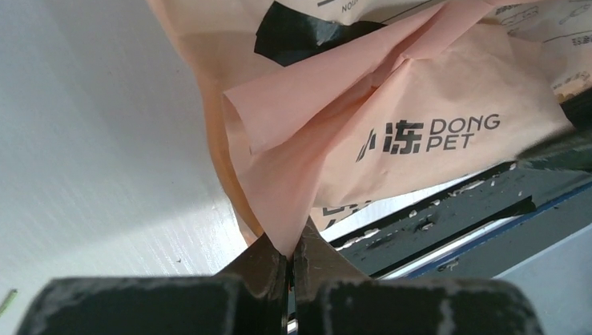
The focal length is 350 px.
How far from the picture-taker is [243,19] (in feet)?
0.387

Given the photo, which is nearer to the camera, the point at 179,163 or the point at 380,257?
the point at 179,163

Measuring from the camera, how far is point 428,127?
0.132 meters

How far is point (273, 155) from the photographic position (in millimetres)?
114

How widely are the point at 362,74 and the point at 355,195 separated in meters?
0.045

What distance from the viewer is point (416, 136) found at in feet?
0.433

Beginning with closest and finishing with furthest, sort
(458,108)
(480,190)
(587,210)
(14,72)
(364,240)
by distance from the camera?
1. (14,72)
2. (458,108)
3. (364,240)
4. (480,190)
5. (587,210)

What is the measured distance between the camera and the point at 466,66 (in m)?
0.133

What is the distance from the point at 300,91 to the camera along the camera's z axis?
0.366 feet

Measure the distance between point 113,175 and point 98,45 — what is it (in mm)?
48

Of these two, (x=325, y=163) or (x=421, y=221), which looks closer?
(x=325, y=163)

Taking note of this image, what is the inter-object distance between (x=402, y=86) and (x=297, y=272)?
78 millimetres

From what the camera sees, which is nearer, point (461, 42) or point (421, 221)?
point (461, 42)

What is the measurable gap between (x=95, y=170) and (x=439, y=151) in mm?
133

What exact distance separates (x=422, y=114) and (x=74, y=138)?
0.126m

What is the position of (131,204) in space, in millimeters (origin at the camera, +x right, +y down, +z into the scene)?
(-67, 15, 140)

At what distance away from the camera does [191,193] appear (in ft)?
0.487

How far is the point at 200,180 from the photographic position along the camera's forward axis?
0.483 ft

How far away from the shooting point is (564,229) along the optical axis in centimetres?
30.1

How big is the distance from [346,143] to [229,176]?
1.80 inches

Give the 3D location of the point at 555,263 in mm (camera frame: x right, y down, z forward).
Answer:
(256, 95, 335)

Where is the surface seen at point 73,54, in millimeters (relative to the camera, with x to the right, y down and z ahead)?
(-70, -36, 108)

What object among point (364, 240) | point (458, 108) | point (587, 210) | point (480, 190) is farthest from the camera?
point (587, 210)
